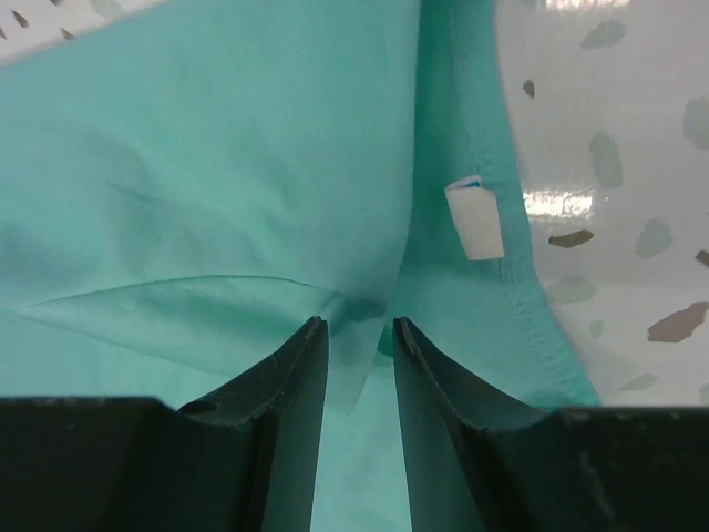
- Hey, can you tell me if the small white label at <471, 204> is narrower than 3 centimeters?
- yes
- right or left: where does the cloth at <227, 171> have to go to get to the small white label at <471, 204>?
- right
